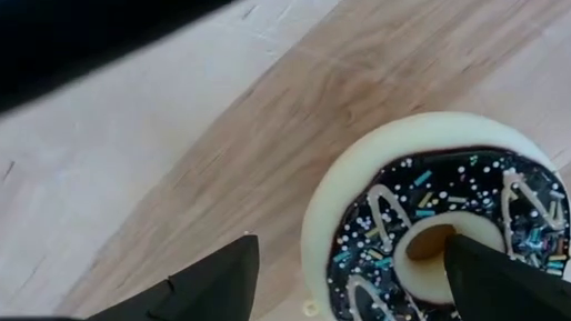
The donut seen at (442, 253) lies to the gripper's right.
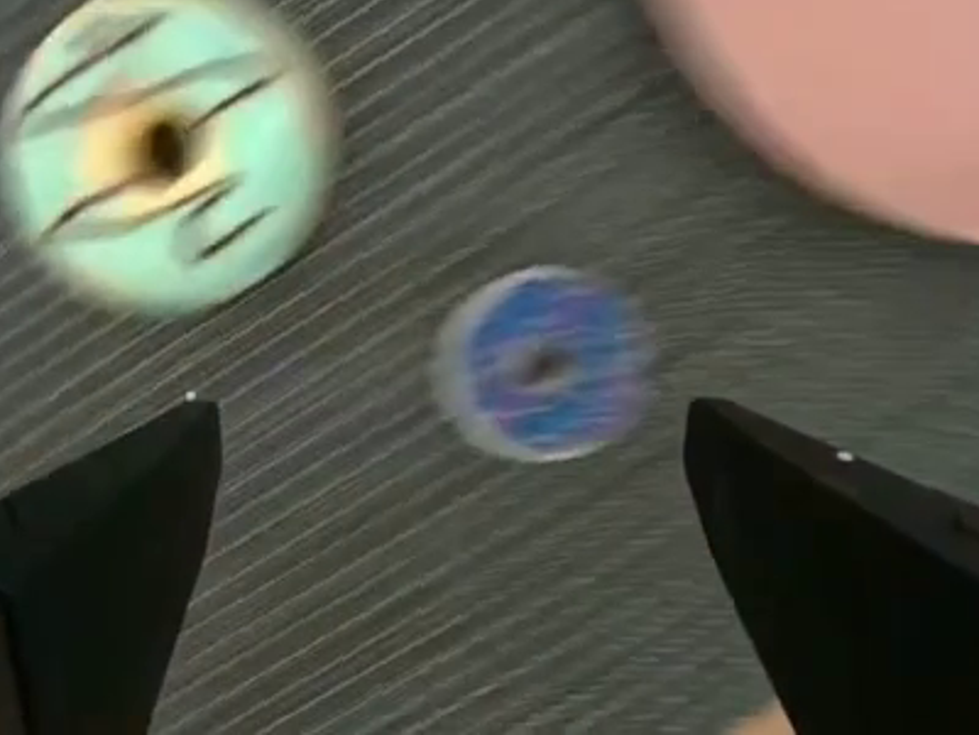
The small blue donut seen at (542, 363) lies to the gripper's right.
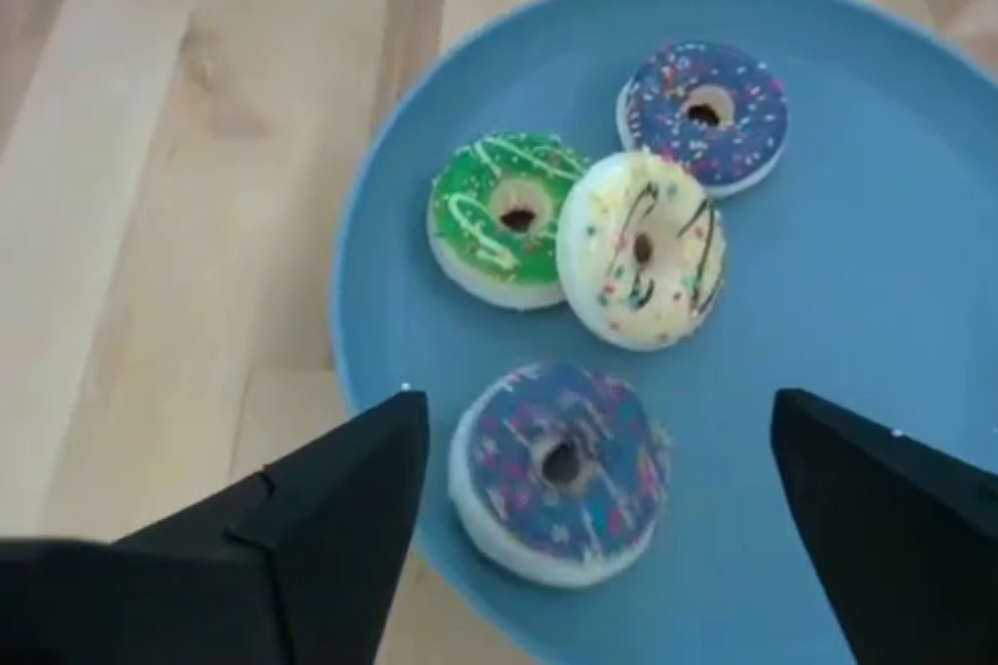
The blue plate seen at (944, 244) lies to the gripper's right.
